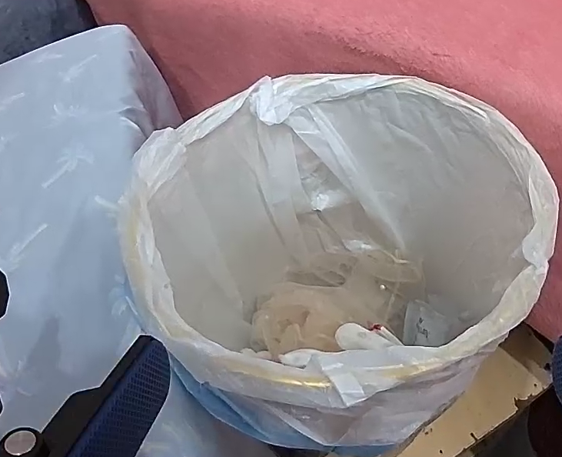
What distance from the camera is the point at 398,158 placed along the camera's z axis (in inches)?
14.71

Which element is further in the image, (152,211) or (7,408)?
(152,211)

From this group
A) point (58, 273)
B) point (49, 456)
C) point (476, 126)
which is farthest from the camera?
point (476, 126)

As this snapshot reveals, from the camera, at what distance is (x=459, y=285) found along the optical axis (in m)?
0.38

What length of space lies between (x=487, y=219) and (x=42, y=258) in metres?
0.31

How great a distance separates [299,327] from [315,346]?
25mm

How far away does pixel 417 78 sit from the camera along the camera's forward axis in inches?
12.87

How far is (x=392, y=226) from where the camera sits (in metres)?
0.42

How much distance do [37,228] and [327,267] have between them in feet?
0.91

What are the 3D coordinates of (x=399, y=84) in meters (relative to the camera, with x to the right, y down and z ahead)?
(0.085, -0.106, 0.332)

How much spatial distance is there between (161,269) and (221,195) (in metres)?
0.13

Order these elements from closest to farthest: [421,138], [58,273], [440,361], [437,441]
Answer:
[440,361], [58,273], [421,138], [437,441]

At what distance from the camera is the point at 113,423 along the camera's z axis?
0.09 metres

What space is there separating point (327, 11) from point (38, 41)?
0.66m

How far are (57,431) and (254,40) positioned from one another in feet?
1.42

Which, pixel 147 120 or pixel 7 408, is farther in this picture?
pixel 147 120

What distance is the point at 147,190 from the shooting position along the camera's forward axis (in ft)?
0.93

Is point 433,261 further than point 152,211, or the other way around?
point 433,261

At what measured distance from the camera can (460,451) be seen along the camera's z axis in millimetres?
391

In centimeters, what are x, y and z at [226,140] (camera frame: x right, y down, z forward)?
(-4.1, -6.4, 34.8)

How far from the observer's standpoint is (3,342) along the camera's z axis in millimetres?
247

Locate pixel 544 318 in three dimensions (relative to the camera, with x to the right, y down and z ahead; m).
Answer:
(0.226, 0.082, 0.364)

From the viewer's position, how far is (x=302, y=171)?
1.281ft
